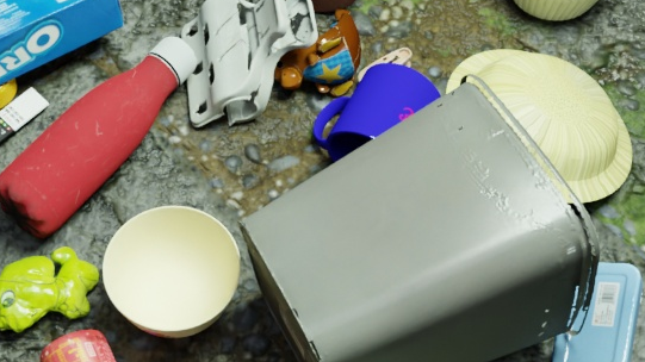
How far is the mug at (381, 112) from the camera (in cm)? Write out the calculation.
Edge pixels: (314, 141), (422, 73)
Actual span: about 11.9 cm
Span in pixels = sqrt((422 - 314)^2 + (141 - 73)^2) = 128 px
Focal length: about 1090 px
Depth = focal length * actual span / span in pixels = 1090 * 11.9 / 128 = 101.3 cm
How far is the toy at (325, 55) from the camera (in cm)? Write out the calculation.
Edge pixels: (338, 9), (338, 96)
Actual span: about 8.7 cm
Span in pixels = 96 - 9 = 87 px
Depth = focal length * actual span / span in pixels = 1090 * 8.7 / 87 = 109.0 cm
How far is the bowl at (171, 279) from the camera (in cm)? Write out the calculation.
Edge pixels: (101, 271), (239, 271)
Actual span: about 12.2 cm
Span in pixels = 239 - 101 = 138 px
Depth = focal length * actual span / span in pixels = 1090 * 12.2 / 138 = 96.4 cm
